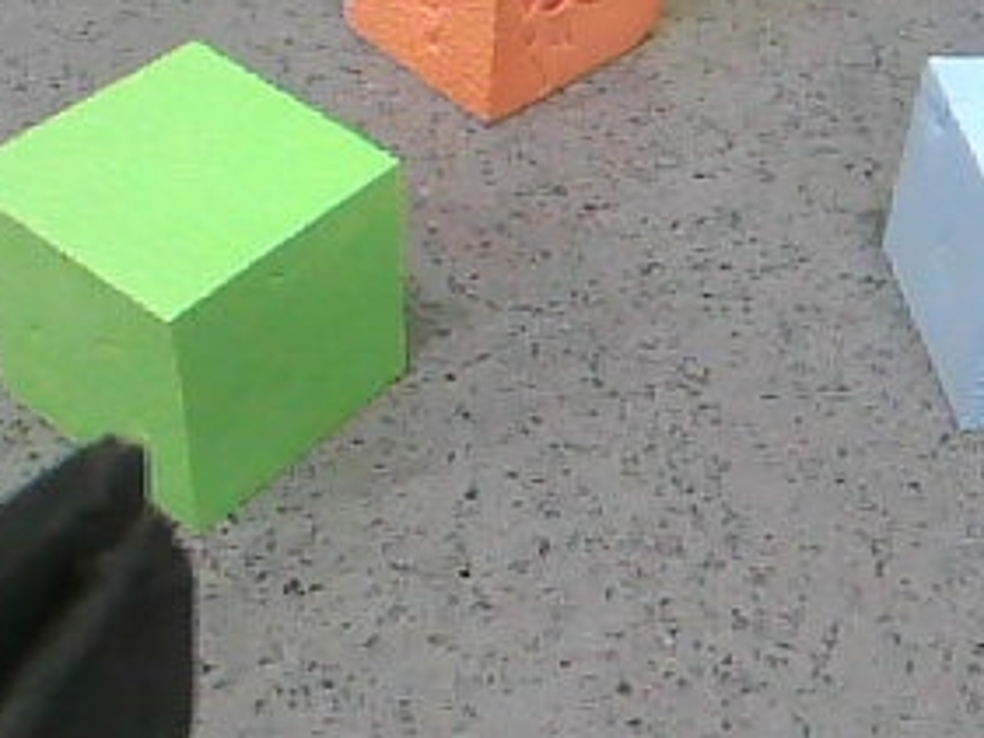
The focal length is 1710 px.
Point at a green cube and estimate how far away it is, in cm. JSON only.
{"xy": [190, 236], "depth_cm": 32.2}
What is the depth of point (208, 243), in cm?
32.1
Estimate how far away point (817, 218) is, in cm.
43.5
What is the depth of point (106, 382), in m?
0.335
